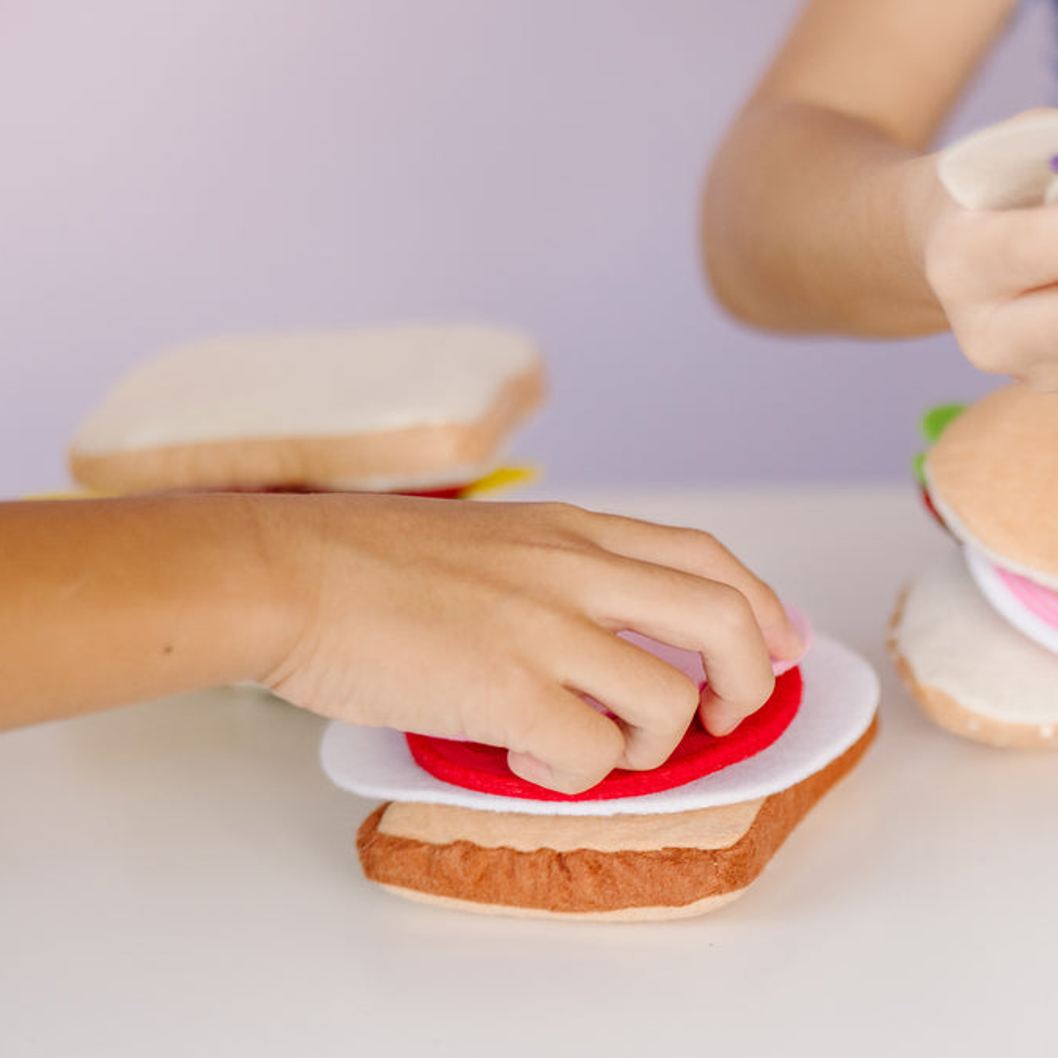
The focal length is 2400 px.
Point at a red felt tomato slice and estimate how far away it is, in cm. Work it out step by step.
Pixel: (619, 780)
Edge pixels: (430, 774), (782, 733)
Apparent size = √((782 − 430)² + (774 − 733)²) = 354 px
True size ≈ 7.7 cm
Distance = focal length × true size / apparent size = 2400 × 7.7 / 354 = 52.2 cm
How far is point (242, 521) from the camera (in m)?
0.506
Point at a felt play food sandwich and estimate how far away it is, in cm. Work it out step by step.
Pixel: (619, 818)
Edge pixels: (360, 851), (859, 757)
Apparent size = √((859 − 360)² + (851 − 757)²) = 508 px
True size ≈ 11.0 cm
Distance = focal length × true size / apparent size = 2400 × 11.0 / 508 = 52.0 cm
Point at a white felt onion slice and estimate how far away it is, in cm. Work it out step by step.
Pixel: (746, 780)
Edge pixels: (341, 785), (868, 724)
Apparent size = √((868 − 341)² + (785 − 724)²) = 531 px
True size ≈ 11.9 cm
Distance = focal length × true size / apparent size = 2400 × 11.9 / 531 = 53.8 cm
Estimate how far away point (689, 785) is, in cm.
51.9
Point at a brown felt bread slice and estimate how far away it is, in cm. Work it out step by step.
Pixel: (587, 853)
Edge pixels: (366, 871), (851, 768)
Apparent size = √((851 − 366)² + (871 − 768)²) = 496 px
True size ≈ 10.7 cm
Distance = focal length × true size / apparent size = 2400 × 10.7 / 496 = 51.8 cm
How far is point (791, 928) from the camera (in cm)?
50.9
